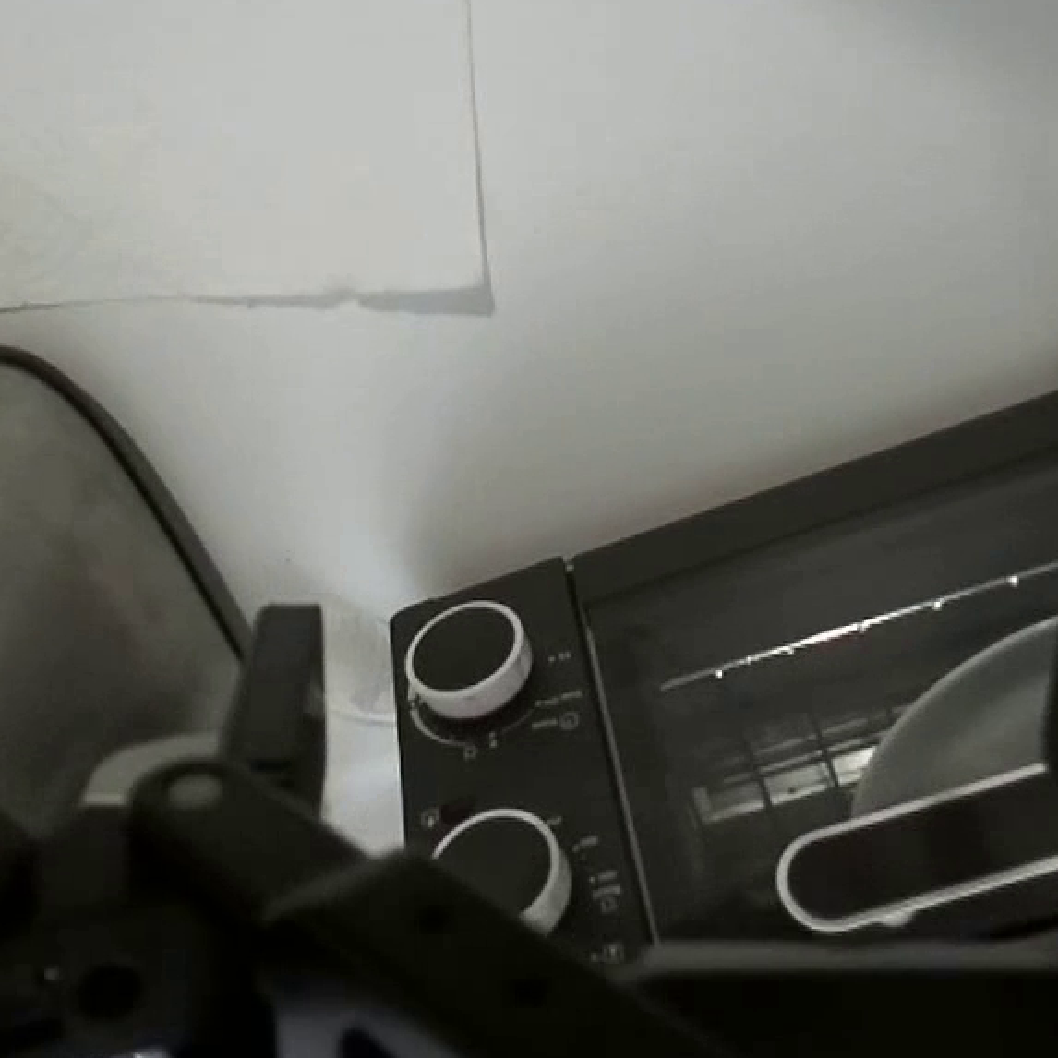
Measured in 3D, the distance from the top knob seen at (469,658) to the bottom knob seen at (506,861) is eight centimetres.
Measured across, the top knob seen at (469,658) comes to four centimetres.
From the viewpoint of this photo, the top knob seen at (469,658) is forty-five centimetres away.
